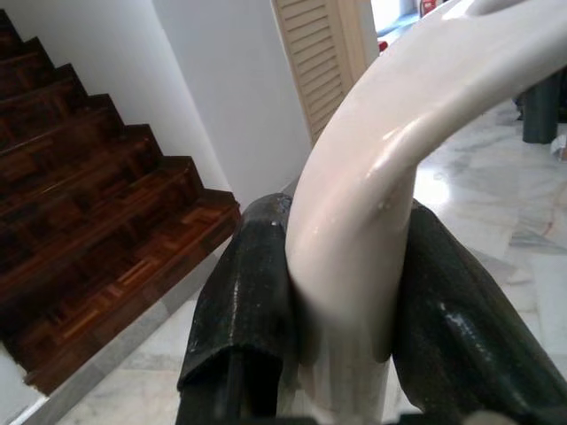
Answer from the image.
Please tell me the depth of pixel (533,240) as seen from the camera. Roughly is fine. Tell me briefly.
The z-distance from the camera to pixel (533,240) is 110 centimeters.

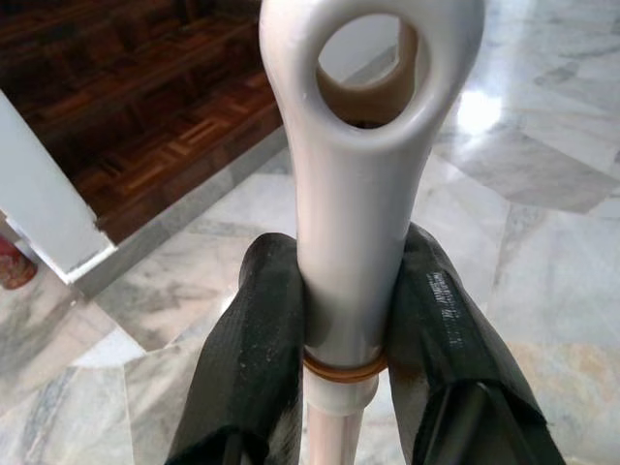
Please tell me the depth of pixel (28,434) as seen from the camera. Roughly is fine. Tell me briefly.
The z-distance from the camera to pixel (28,434) is 84 centimeters.

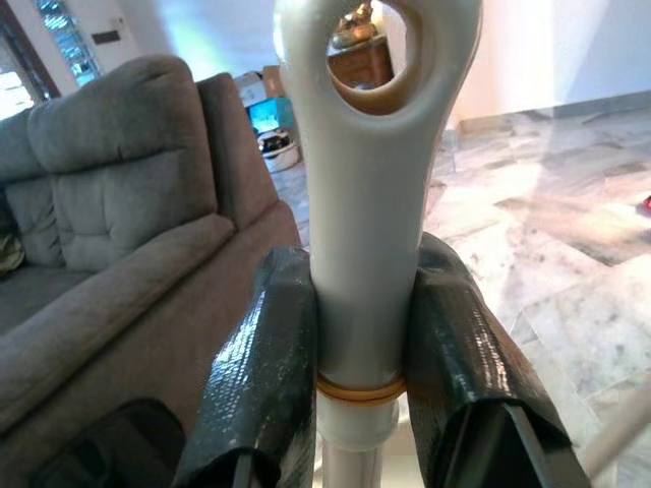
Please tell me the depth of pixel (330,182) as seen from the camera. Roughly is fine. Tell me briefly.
The z-distance from the camera to pixel (330,182) is 7 centimeters.

